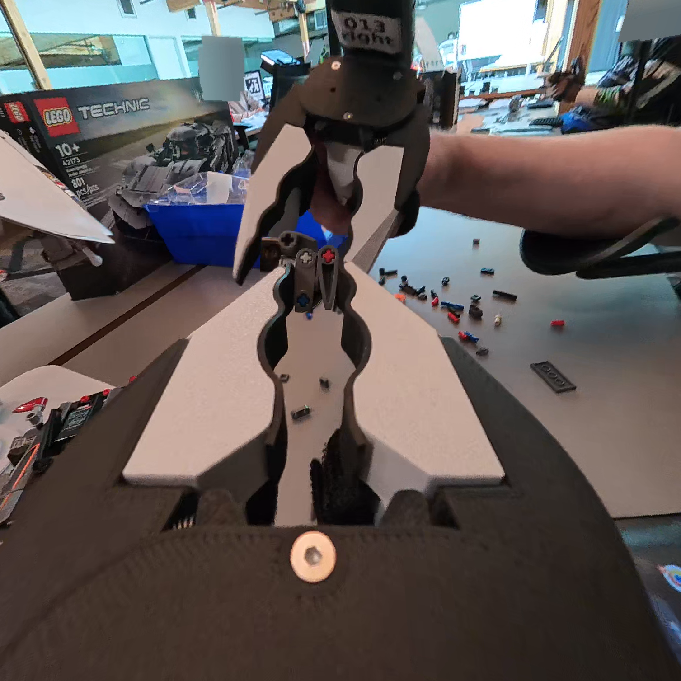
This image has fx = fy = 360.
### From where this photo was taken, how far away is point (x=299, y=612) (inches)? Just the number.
2

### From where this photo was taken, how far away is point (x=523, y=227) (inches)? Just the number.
14

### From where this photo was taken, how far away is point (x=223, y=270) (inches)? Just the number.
21

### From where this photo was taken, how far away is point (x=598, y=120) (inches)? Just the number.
60

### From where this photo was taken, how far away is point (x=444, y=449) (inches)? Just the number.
3

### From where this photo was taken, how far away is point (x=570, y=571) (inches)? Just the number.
2

